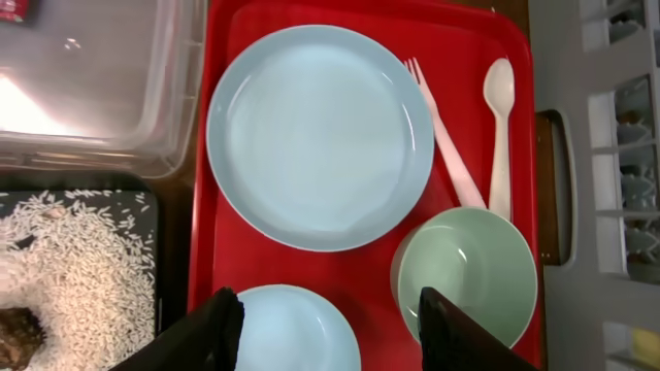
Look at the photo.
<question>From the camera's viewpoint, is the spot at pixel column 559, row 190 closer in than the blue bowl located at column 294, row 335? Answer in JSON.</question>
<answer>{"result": false}</answer>
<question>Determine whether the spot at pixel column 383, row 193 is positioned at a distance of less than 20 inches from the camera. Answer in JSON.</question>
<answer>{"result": true}</answer>
